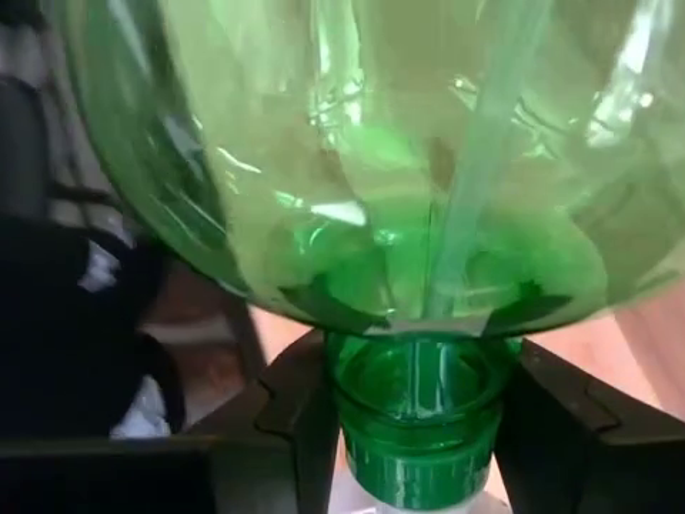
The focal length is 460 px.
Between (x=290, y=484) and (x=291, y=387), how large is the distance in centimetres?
1.6

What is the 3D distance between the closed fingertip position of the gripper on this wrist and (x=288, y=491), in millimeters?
58

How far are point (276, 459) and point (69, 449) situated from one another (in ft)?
0.073

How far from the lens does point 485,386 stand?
7.6 centimetres

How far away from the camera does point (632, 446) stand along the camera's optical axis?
0.049 meters

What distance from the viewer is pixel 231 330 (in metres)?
0.295

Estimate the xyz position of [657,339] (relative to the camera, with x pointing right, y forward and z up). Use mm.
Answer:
(119, 167, -31)

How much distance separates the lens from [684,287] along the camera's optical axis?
0.164 m

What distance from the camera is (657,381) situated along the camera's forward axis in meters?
0.167

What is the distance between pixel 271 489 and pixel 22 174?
131.7cm

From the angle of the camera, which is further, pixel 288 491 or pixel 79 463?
pixel 288 491

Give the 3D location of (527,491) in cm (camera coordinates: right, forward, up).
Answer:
(3.1, 7.5, -3.9)

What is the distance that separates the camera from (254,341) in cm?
28.5

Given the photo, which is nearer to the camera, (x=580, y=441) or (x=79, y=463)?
(x=79, y=463)

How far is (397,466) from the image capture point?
0.243 feet

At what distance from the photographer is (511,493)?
8.1 cm

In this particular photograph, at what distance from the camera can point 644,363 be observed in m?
0.169

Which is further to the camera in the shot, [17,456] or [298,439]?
[298,439]

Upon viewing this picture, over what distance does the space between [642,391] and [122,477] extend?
0.627 ft

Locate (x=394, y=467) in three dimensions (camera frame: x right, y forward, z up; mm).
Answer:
(8, 74, -34)

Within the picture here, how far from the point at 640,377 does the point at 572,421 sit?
0.461 feet

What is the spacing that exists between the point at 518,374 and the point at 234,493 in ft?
0.177

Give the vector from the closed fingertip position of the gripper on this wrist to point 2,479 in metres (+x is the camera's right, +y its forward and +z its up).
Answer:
(-0.043, -0.072, 0.002)
